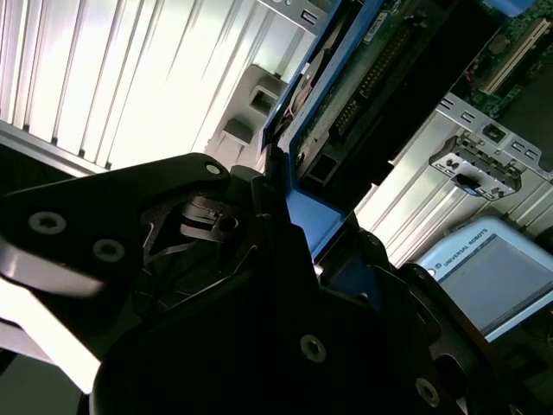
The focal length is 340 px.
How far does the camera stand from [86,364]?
6.3 cm

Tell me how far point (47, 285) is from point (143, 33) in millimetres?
428

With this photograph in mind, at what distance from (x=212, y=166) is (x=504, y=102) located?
0.442m

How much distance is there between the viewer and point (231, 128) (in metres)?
0.433

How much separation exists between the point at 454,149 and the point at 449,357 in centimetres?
27.8

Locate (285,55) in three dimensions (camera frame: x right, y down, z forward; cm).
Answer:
(1.2, -18.3, 41.6)

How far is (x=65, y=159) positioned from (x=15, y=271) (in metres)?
0.514

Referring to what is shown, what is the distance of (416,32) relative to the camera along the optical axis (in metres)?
0.108

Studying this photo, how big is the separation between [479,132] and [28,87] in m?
0.533

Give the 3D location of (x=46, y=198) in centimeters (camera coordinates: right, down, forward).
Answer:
(-4.9, -0.2, 7.2)

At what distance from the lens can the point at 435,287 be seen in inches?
4.66

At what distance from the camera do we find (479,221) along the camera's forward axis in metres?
0.486

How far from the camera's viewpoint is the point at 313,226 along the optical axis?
5.29 inches

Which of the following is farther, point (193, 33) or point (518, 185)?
point (193, 33)

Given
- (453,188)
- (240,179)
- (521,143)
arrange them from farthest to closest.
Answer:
(453,188)
(521,143)
(240,179)

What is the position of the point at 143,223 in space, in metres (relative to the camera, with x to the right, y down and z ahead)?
(-0.034, 0.005, 0.088)

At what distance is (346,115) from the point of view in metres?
0.124

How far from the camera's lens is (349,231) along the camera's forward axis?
0.136 m

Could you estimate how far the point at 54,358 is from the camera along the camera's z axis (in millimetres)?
70

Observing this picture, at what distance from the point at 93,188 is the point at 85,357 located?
0.123ft

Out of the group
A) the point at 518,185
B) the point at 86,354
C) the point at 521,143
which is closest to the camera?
the point at 86,354

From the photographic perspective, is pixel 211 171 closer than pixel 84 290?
No

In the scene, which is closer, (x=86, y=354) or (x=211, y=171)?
(x=86, y=354)
